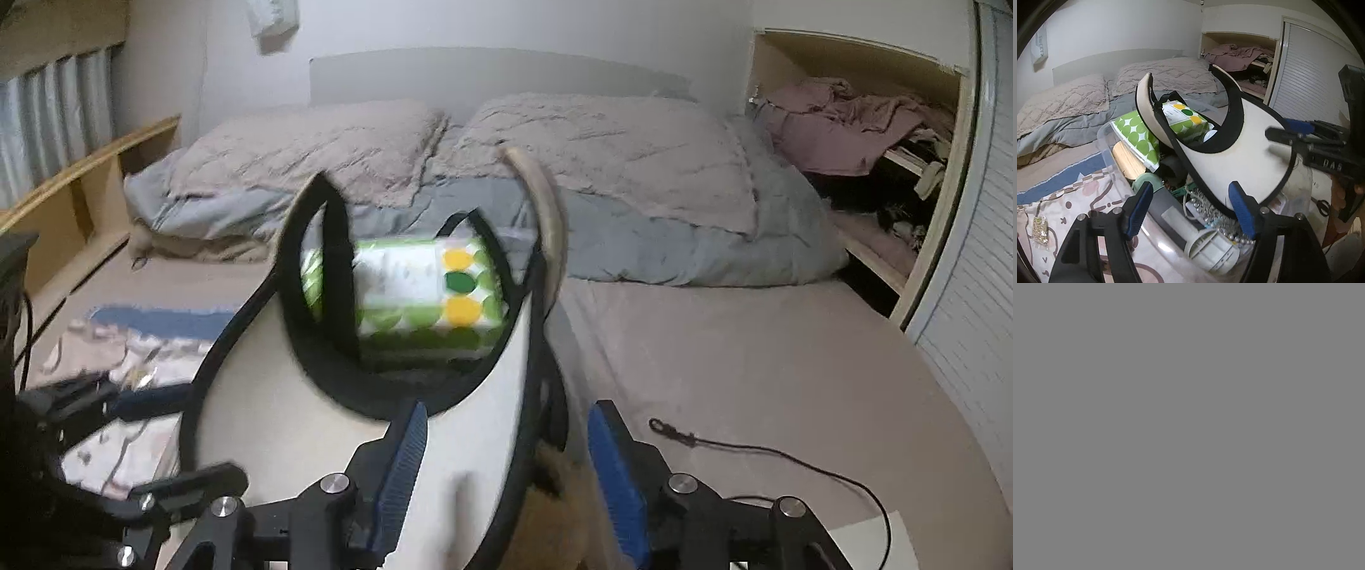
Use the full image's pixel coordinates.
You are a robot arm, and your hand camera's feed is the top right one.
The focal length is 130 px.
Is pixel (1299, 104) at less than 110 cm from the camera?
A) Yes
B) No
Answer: A)
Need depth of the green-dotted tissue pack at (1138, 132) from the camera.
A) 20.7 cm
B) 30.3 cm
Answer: A)
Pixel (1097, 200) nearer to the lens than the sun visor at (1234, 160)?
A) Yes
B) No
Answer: B)
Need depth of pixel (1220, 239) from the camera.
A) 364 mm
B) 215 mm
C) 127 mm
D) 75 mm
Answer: C)
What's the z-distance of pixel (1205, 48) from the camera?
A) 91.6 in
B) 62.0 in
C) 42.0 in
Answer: C)
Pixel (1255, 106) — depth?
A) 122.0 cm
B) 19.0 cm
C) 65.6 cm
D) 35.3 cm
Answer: B)
